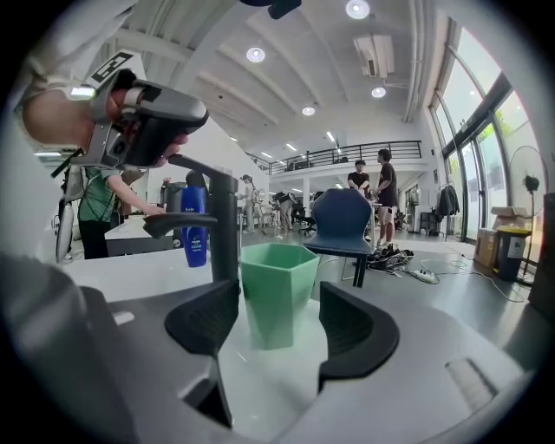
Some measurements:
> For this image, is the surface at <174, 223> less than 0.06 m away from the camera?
no
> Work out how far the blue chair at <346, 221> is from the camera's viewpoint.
0.94 m
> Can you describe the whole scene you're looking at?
I'm looking through a wide-angle lens at a white tabletop, with an open container between my gripper's jaws and a bottle standing nearby. A hand holding a dark device reaches in from the left. Behind the table is a large, bright indoor space with a chair, several people, an upper railing and tall windows on the right.
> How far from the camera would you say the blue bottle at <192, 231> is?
0.26 m
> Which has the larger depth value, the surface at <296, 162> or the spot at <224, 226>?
the surface at <296, 162>
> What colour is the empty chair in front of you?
The chair is dark blue.
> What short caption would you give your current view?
Gripper at a table in a bright, open workspace
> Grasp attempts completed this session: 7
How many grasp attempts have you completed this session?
I have completed 7 grasp attempts this session.
